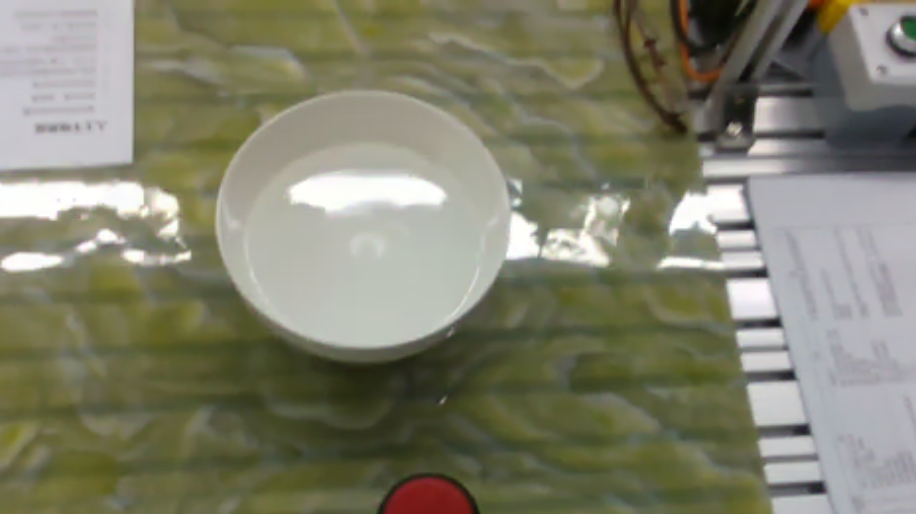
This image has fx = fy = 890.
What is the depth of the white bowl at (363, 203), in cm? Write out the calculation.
Actual size ≈ 17.6 cm
Edge pixels: (265, 124), (459, 318)
Apparent size = √((459 - 265)² + (318 - 124)²) = 274 px
Distance = focal length · actual size / apparent size = 890 · 17.6 / 274 = 57.2 cm
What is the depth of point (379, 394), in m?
0.594
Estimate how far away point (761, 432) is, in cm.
60.9
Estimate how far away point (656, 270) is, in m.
0.649
